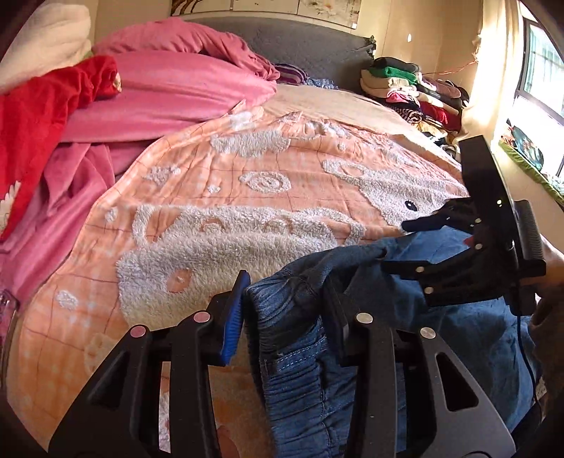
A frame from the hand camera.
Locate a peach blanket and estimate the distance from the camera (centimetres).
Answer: (247, 197), 27.6 centimeters
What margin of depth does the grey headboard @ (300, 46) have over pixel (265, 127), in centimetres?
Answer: 92.0
